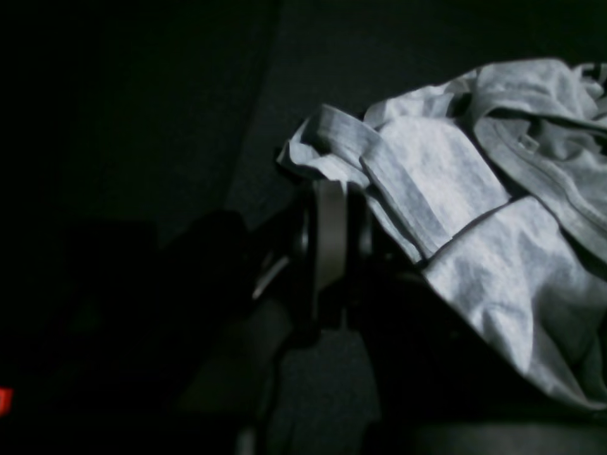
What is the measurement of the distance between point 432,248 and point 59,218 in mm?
225

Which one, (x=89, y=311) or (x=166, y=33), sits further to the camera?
(x=166, y=33)

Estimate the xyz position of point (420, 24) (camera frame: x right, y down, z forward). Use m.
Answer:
(0.111, -0.192, 0.318)

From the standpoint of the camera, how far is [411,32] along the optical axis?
31.2 centimetres

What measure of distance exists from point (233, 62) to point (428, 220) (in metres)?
0.18

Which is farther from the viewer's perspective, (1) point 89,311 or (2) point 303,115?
(2) point 303,115

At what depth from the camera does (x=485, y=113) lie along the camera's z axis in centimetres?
25.4

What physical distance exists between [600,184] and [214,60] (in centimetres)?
29.4

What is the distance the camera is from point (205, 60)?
0.26 meters

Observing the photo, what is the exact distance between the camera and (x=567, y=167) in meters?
0.23

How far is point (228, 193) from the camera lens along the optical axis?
228 millimetres

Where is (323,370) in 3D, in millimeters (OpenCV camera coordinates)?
(12, 86, 206)

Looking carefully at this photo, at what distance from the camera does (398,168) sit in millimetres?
224

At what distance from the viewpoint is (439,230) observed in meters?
0.23

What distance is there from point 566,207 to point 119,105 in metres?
0.31

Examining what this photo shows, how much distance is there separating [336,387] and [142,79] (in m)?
0.24

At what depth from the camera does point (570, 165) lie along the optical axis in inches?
9.21

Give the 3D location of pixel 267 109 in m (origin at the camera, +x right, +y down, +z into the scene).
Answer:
(-0.026, -0.086, 0.254)

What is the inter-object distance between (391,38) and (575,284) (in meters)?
0.25

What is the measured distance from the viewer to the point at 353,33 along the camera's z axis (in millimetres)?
295
